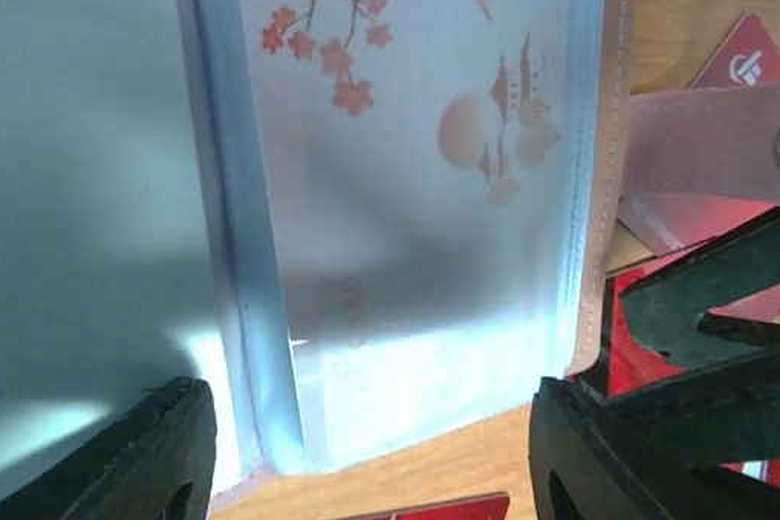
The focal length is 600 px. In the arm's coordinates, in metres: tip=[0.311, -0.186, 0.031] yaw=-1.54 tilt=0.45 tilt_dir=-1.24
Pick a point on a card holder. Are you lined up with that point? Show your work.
Card holder: at (614, 144)
Going straight down, the gripper lands at: (348, 377)
Gap right in the image: about 0.062 m
Gap up in the image: about 0.034 m
Image right, in the arm's axes = (cos(yaw), sin(yaw)) = (cos(-1.54), sin(-1.54)) = (0.031, -1.000)
Image up, in the arm's axes = (-sin(yaw), cos(yaw)) = (1.000, 0.031)
Move = gap right * image right + gap up * image up = 0.062 * (0.031, -1.000) + 0.034 * (1.000, 0.031) = (0.036, -0.061) m
Target = tip + move = (0.311, -0.186) + (0.036, -0.061) = (0.347, -0.247) m
Distance to move = sqrt(0.036^2 + (-0.061)^2) = 0.071 m
Lined up (within 0.02 m)? 0.071 >= 0.02, so no
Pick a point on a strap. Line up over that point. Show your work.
Strap: at (742, 144)
Going straight down, the gripper lands at: (348, 377)
Gap right in the image: about 0.069 m
Gap up in the image: about 0.039 m
Image right, in the arm's axes = (cos(yaw), sin(yaw)) = (cos(-1.54), sin(-1.54)) = (0.031, -1.000)
Image up, in the arm's axes = (-sin(yaw), cos(yaw)) = (1.000, 0.031)
Move = gap right * image right + gap up * image up = 0.069 * (0.031, -1.000) + 0.039 * (1.000, 0.031) = (0.041, -0.068) m
Target = tip + move = (0.311, -0.186) + (0.041, -0.068) = (0.352, -0.254) m
Distance to move = sqrt(0.041^2 + (-0.068)^2) = 0.079 m
Already lined up (within 0.02 m)? 0.079 >= 0.02, so no
